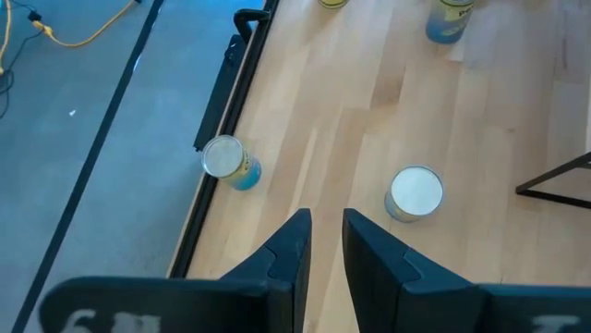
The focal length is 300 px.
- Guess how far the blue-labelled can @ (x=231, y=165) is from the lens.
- 45 cm
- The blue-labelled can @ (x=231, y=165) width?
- 6 cm
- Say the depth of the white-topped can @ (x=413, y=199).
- 40 cm
